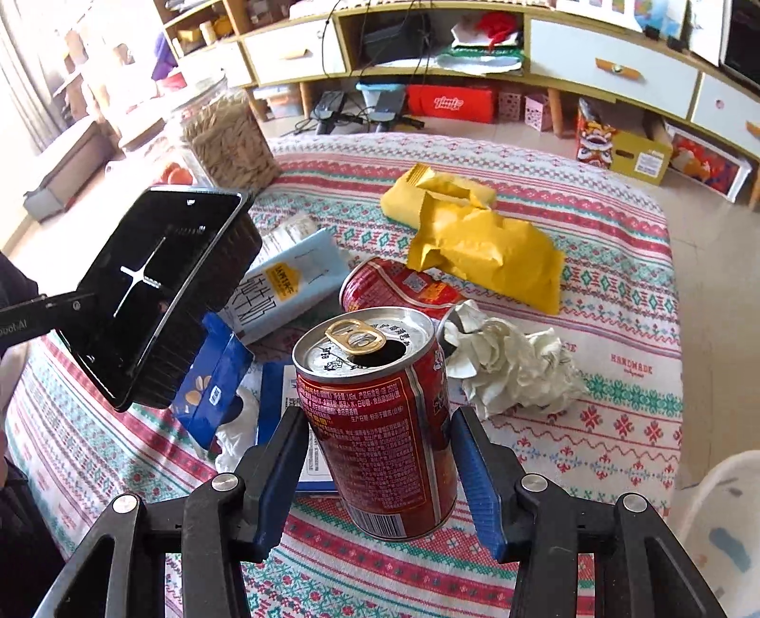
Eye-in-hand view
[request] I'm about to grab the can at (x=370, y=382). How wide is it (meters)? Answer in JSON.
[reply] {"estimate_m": 0.043}
